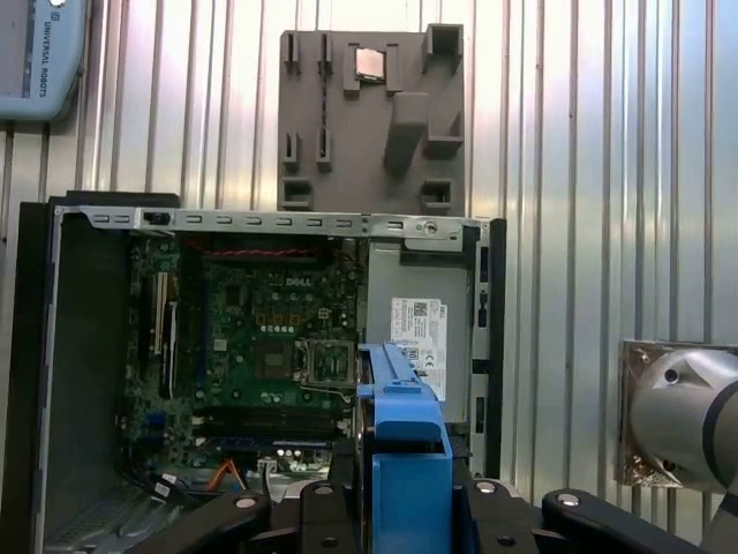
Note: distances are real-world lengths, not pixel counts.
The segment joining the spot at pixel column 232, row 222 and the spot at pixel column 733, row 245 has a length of five hundred fifty millimetres.
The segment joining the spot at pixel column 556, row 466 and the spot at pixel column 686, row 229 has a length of three hundred nine millimetres.
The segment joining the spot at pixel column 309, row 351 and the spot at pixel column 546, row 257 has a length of two hundred eighty-three millimetres.
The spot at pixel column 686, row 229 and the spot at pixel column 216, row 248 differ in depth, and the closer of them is the spot at pixel column 216, row 248.
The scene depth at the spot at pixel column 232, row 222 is three hundred thirty-six millimetres.
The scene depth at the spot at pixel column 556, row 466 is five hundred five millimetres.
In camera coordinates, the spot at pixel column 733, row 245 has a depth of five hundred seventeen millimetres.
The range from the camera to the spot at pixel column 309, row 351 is four hundred eighty-three millimetres.
